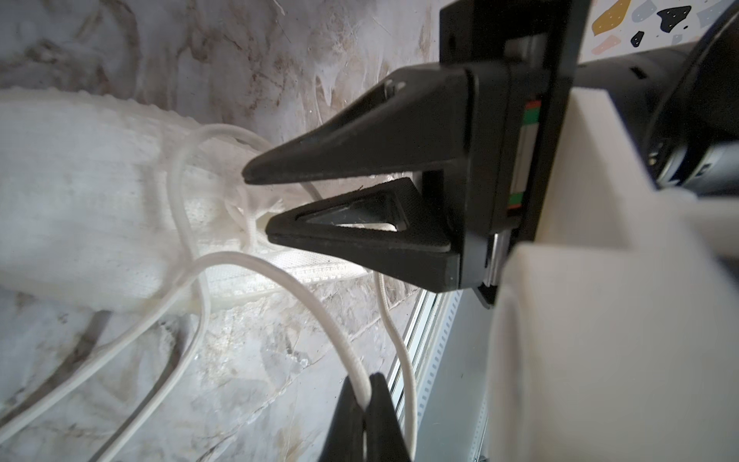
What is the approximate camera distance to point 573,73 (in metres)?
0.065

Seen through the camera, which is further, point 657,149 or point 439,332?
point 439,332

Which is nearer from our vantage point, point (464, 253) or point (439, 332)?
point (464, 253)

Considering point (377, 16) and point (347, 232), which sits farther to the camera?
point (377, 16)

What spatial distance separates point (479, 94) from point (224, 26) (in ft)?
0.530

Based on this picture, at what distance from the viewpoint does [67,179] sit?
0.091 m

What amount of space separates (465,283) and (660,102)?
86mm

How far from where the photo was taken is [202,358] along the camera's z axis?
158 mm

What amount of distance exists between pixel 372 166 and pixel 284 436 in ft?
0.735

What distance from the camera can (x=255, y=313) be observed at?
18.0 centimetres

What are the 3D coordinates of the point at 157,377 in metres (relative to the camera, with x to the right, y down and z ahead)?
(-0.114, 0.071, 0.142)

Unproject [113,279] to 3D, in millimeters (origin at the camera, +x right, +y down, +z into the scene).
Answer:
(-103, 15, 106)

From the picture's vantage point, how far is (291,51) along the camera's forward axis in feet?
0.596

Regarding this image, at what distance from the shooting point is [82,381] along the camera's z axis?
12.1 cm

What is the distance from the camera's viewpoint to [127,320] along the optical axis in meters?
0.131

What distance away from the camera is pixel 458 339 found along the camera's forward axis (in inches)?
18.52

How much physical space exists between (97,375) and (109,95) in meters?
0.122
